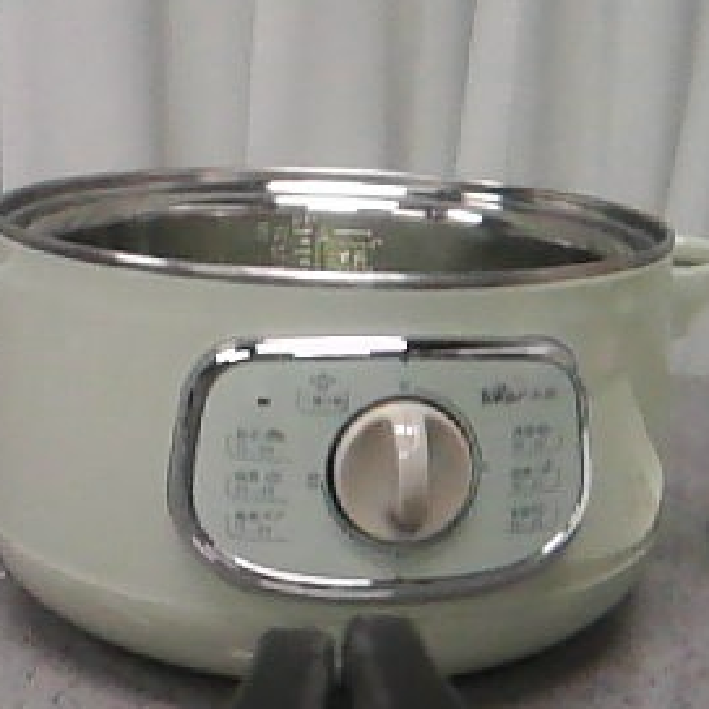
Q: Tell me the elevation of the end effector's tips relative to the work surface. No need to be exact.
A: Approx. 145 millimeters
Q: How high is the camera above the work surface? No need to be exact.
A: Approx. 207 millimeters
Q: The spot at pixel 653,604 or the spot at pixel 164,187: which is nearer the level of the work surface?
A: The spot at pixel 653,604
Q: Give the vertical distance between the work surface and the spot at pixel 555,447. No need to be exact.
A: Approx. 89 millimeters
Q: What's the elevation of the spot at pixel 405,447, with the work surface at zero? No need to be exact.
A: Approx. 96 millimeters
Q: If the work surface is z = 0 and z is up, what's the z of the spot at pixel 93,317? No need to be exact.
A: Approx. 120 millimeters
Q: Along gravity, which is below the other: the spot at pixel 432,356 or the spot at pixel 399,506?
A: The spot at pixel 399,506
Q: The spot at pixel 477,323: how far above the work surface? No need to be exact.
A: Approx. 125 millimeters
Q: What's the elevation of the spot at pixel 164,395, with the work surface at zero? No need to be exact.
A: Approx. 102 millimeters
